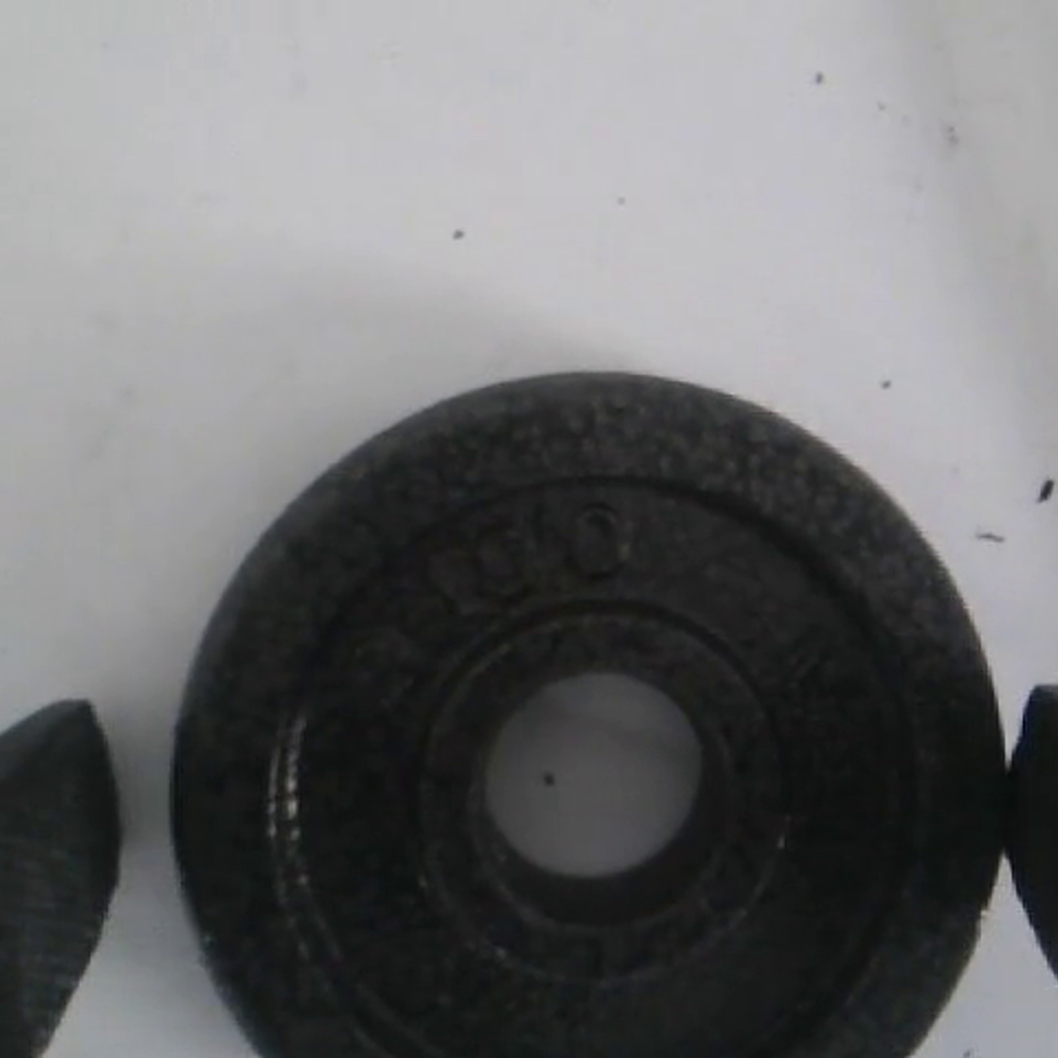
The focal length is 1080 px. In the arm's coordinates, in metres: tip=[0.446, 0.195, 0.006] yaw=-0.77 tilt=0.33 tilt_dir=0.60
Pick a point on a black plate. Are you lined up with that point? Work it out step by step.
Black plate: at (580, 538)
Where the gripper would land: (564, 767)
Error right in the picture ~ 0.000 m
Error up in the picture ~ 0.028 m
Picture right, in the arm's axes = (cos(yaw), sin(yaw)) = (cos(-0.77), sin(-0.77)) = (0.718, -0.696)
Picture up, in the arm's axes = (-sin(yaw), cos(yaw)) = (0.696, 0.718)
Move = error right * picture right + error up * picture up = 0.000 * (0.718, -0.696) + 0.028 * (0.696, 0.718) = (0.019, 0.020) m
New position = tip + move = (0.446, 0.195) + (0.019, 0.020) = (0.465, 0.215) m
Distance to move = sqrt(0.019**2 + 0.020**2) = 0.028 m
Lined up (within 0.02 m)? 0.028 >= 0.02, so no
